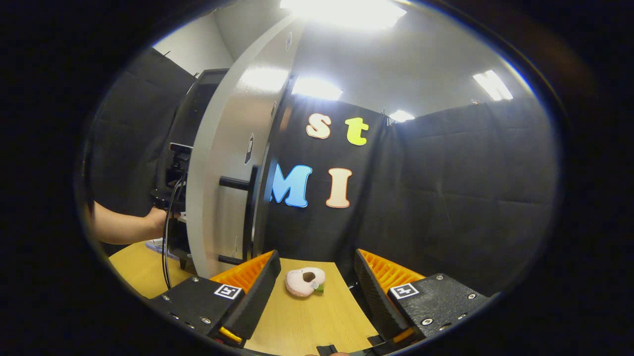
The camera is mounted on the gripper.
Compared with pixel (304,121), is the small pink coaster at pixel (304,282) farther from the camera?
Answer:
no
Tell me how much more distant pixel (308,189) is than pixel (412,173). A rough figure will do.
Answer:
19cm
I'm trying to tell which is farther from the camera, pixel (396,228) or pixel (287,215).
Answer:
pixel (287,215)
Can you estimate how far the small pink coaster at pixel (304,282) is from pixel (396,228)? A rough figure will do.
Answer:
60cm
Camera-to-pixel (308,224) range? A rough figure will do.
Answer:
97cm
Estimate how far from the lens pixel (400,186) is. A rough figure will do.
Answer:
87cm
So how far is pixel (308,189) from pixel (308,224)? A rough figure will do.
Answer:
26cm
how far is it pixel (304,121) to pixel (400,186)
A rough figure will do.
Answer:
81cm
